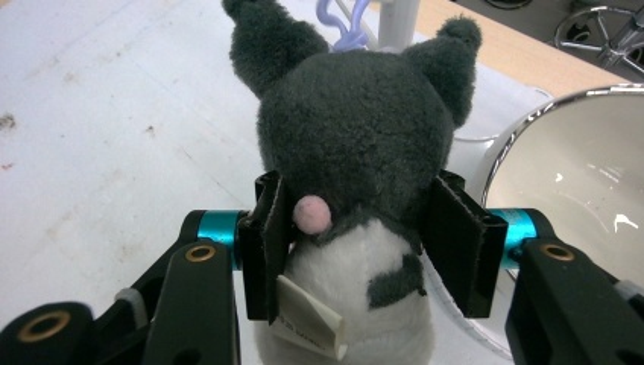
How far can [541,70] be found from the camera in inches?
12.59

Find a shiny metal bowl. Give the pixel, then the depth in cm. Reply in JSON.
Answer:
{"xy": [577, 183], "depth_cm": 22.1}

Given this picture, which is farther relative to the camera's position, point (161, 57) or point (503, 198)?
point (161, 57)

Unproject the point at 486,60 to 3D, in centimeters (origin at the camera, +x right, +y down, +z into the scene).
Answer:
(16.6, -12.2, 32.9)

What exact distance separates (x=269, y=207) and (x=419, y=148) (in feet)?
0.131

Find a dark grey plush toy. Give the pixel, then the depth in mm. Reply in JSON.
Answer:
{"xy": [357, 130], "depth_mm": 78}

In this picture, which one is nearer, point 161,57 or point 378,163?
point 378,163

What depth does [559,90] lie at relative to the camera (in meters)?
0.307

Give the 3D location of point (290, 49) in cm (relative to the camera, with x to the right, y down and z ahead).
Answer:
(-0.8, -3.7, 9.1)

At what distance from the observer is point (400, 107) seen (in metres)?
0.080

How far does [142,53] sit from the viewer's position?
350 millimetres

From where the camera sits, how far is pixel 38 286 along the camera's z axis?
9.96 inches

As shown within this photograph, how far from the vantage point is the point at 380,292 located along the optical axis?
75 millimetres

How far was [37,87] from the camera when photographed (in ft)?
1.128

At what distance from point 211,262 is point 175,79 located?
1.035 ft

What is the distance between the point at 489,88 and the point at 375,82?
10.30 inches

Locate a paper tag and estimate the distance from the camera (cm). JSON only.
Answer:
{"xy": [307, 320], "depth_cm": 7.5}

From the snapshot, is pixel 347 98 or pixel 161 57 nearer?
pixel 347 98

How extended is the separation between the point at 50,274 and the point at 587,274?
1.086 feet

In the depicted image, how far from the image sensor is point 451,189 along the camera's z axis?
0.271ft
